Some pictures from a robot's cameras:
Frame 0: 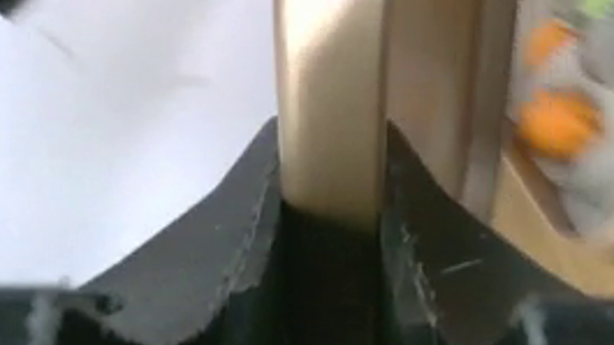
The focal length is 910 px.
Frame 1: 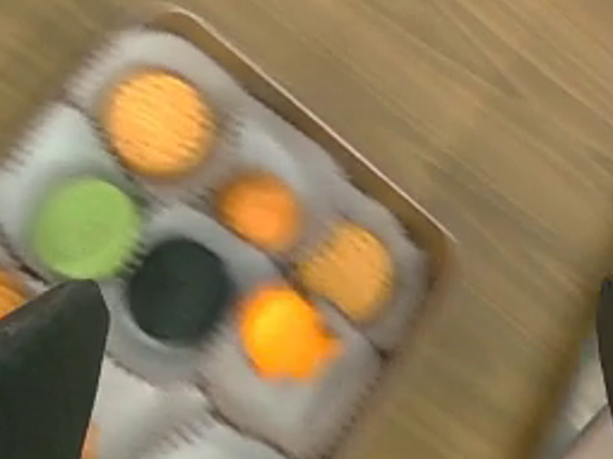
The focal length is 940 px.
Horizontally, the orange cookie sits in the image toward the left.
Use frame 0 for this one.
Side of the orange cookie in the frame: right.
